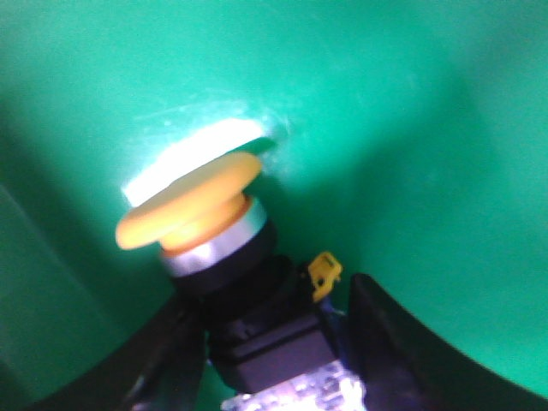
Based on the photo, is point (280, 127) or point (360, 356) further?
point (280, 127)

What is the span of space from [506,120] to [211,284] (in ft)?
0.291

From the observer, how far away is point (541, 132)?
115mm

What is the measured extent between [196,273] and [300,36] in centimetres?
6.6

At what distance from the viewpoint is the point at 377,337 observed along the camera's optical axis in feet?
0.269

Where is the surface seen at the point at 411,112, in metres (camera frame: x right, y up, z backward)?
(0.038, 0.022, -0.114)

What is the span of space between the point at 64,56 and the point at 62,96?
0.010 meters

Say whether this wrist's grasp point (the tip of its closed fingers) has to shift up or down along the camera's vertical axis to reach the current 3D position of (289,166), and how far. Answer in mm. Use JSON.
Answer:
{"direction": "up", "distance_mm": 40}

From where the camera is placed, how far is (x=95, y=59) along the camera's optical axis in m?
0.113

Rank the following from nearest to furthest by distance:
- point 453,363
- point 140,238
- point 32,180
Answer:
point 453,363 → point 140,238 → point 32,180

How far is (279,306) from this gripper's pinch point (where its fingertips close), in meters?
0.020

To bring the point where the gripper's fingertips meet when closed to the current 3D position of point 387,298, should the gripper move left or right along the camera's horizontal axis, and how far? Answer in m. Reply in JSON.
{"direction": "right", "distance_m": 0.023}

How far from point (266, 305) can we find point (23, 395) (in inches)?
2.56

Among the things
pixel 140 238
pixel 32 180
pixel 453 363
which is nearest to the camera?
pixel 453 363

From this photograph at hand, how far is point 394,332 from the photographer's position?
8.0 centimetres

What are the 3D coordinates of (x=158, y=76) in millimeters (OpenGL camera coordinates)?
(-30, 32, -113)

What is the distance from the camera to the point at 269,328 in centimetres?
9.7

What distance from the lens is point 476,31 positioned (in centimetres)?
10.9

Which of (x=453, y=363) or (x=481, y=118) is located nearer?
(x=453, y=363)

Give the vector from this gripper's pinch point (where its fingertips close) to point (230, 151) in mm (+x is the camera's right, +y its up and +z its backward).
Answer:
(-14, 44, 0)

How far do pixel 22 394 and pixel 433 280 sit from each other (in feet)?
0.372

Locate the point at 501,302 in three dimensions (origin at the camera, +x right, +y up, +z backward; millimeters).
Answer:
(68, -32, -126)

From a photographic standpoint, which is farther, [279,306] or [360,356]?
[279,306]

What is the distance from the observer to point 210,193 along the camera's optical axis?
0.308 ft

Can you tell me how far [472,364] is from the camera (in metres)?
0.070

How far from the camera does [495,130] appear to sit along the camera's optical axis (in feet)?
0.377

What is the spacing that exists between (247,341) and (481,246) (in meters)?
0.073
